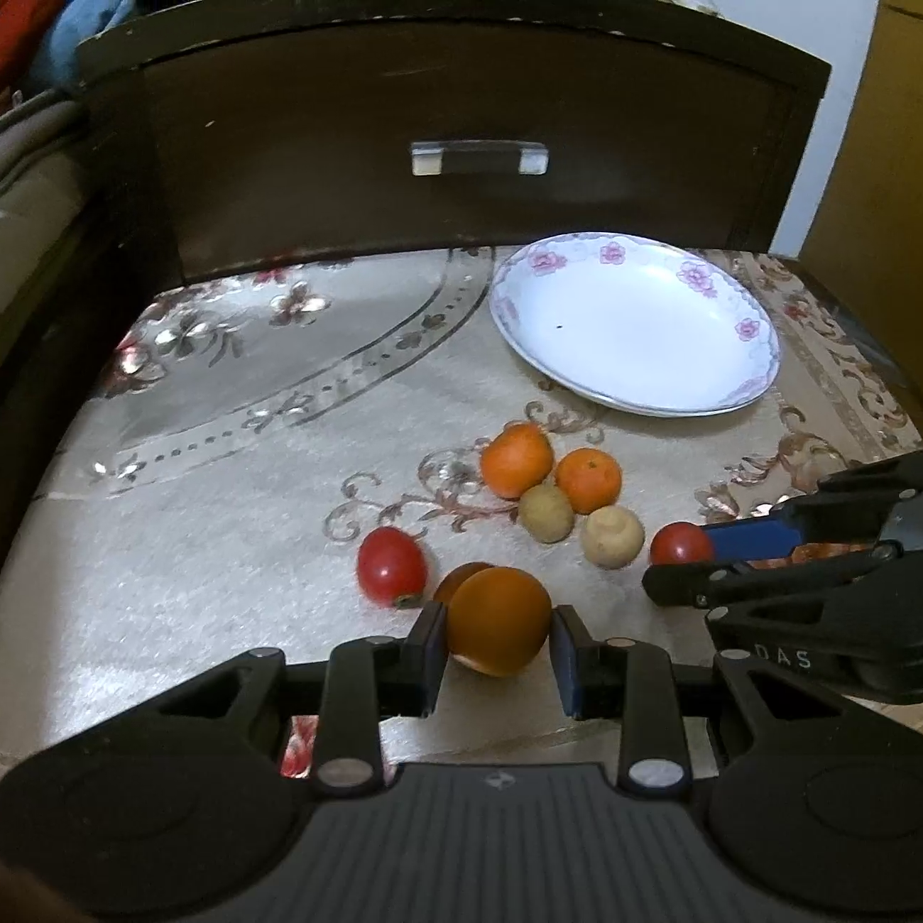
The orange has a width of 29 mm.
